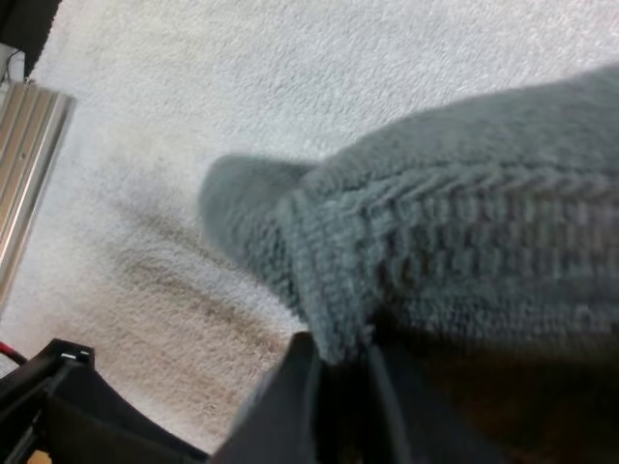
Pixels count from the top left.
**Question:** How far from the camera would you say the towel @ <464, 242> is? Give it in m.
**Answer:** 0.115

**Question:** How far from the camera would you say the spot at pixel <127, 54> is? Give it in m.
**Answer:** 0.476

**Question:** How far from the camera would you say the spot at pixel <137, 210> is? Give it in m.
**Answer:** 0.439

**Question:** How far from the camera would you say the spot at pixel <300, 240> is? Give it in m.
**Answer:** 0.115

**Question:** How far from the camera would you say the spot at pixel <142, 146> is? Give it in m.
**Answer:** 0.448

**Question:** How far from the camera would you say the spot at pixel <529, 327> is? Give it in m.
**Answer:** 0.123

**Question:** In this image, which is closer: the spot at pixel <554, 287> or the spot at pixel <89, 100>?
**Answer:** spot at pixel <554, 287>

